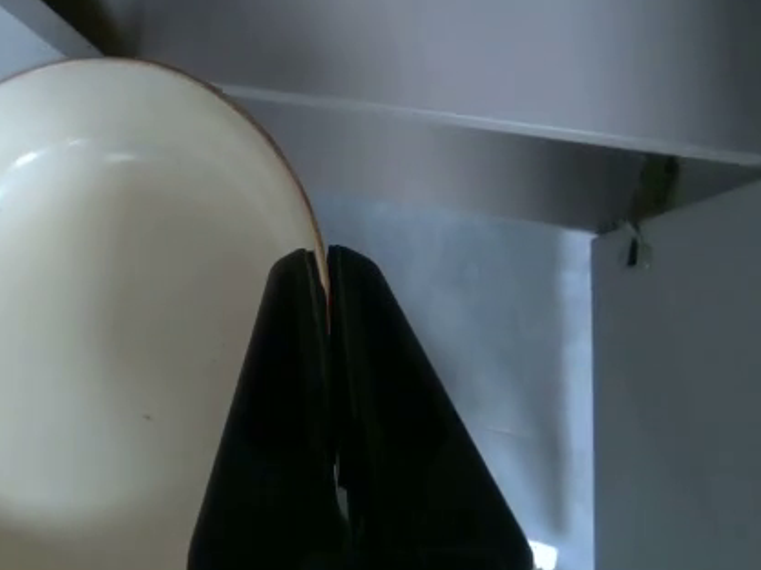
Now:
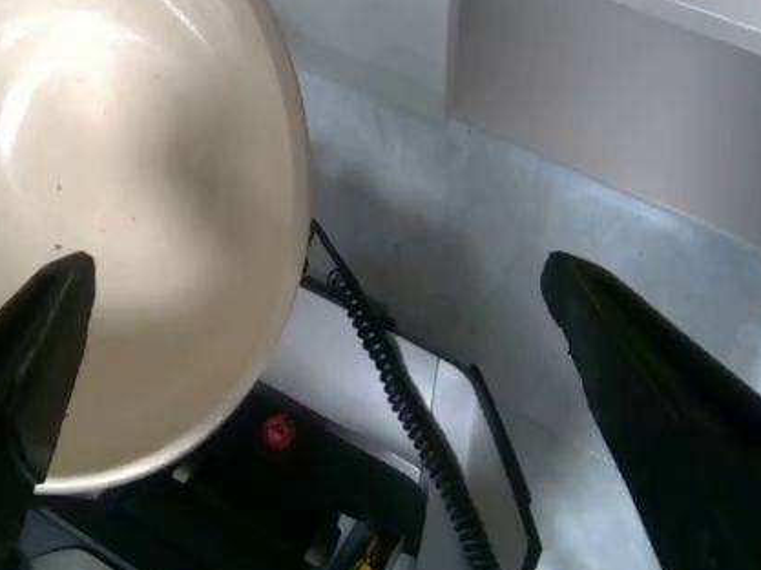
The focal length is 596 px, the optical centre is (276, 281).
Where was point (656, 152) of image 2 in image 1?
[412, 167]
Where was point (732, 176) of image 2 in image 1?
[473, 170]
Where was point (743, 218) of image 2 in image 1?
[492, 200]
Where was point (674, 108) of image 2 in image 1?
[414, 130]
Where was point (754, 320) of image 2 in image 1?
[547, 273]
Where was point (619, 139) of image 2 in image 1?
[382, 164]
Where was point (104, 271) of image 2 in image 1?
out of view
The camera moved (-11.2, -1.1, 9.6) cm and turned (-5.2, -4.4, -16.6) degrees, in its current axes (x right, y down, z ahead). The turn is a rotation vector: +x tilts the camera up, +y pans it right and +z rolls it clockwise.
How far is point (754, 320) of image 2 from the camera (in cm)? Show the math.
Same point in image 1: (547, 273)
Lens distortion: too large to triangulate
Estimated depth ≈ 62.0 cm
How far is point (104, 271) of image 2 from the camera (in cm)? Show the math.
Same point in image 1: out of view, so can't triangulate
Estimated depth ≈ 20.0 cm
